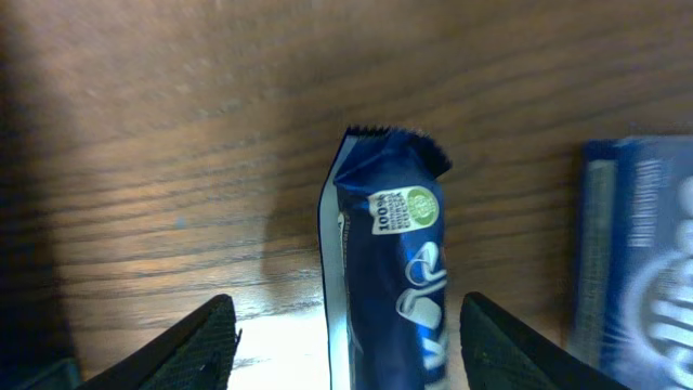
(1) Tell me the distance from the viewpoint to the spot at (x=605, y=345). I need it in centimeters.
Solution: 8.7 centimeters.
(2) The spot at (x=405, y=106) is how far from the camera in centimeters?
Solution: 10.7 centimeters.
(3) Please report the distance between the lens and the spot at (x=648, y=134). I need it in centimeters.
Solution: 10.1 centimeters.
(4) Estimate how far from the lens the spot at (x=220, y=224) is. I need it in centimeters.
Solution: 11.5 centimeters.
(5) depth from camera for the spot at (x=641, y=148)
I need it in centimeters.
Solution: 8.0 centimeters.
